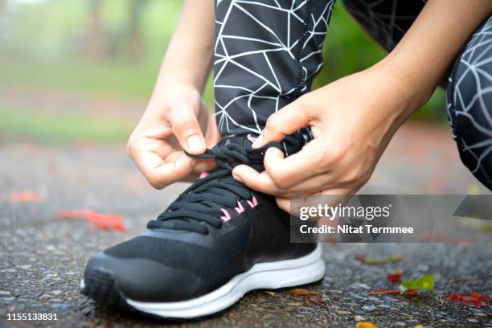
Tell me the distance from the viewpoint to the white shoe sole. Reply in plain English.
It's 76.1 centimetres away.
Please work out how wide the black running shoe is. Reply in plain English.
About 11.1 centimetres.
